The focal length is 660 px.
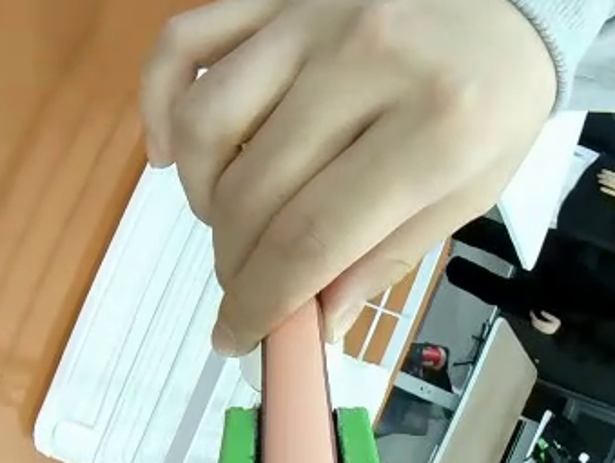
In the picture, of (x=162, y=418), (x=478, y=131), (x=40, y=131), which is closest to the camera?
(x=478, y=131)

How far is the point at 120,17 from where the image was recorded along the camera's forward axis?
0.438 m

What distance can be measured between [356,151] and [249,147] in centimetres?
3.2

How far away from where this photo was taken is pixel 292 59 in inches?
7.38

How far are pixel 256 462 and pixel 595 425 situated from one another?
4871 mm

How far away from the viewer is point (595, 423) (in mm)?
4319

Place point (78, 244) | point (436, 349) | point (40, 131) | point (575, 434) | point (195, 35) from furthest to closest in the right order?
point (575, 434) → point (436, 349) → point (78, 244) → point (40, 131) → point (195, 35)

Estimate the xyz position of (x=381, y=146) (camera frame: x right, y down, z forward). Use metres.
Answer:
(0.020, -0.023, 0.177)

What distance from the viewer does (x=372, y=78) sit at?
179 millimetres

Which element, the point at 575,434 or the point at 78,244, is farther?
the point at 575,434

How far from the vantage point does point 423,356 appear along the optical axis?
2.441 meters

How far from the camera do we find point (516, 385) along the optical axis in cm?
243.3

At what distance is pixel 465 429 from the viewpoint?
198.6 centimetres

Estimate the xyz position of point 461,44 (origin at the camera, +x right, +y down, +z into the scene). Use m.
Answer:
(0.044, -0.054, 0.182)

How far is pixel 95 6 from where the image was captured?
1.367 ft

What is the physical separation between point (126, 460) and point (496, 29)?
0.516 metres

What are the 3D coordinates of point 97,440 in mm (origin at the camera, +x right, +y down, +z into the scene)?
(-181, 177, 525)

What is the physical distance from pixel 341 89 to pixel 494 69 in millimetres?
46

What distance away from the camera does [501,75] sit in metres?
0.185

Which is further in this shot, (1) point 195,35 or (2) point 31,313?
(2) point 31,313

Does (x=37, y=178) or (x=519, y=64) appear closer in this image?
(x=519, y=64)

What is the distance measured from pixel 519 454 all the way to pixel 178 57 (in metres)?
4.379

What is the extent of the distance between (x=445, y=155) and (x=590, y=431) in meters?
4.831
